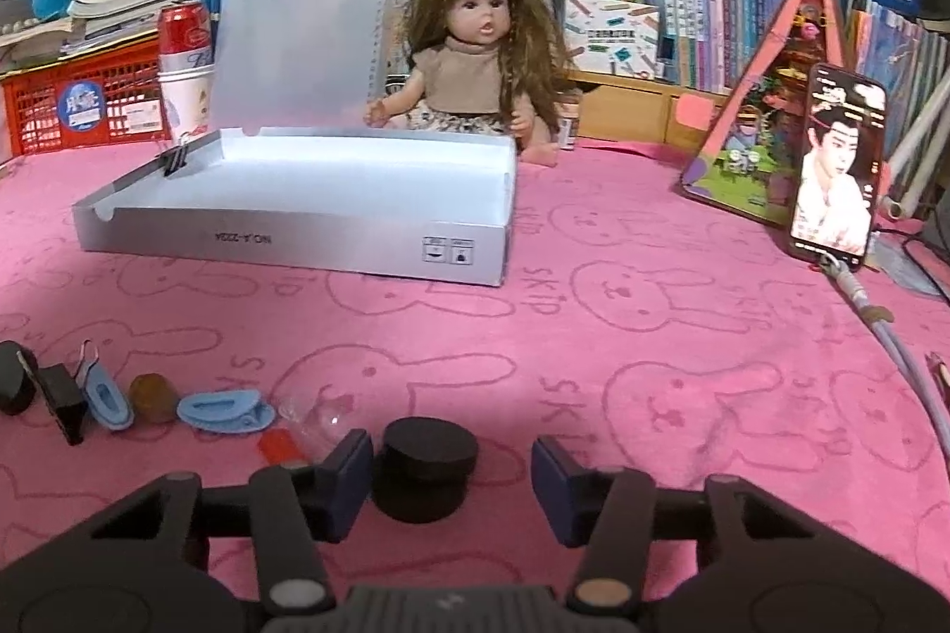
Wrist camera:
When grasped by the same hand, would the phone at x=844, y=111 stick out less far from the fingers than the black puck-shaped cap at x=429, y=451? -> no
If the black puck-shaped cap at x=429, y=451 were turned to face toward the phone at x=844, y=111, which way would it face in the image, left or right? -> right
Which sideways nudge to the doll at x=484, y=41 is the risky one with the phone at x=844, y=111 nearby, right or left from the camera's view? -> right
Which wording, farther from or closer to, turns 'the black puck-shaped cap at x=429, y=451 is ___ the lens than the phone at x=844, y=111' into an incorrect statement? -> farther from
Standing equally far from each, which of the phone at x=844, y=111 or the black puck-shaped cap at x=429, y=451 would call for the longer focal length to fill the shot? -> the black puck-shaped cap
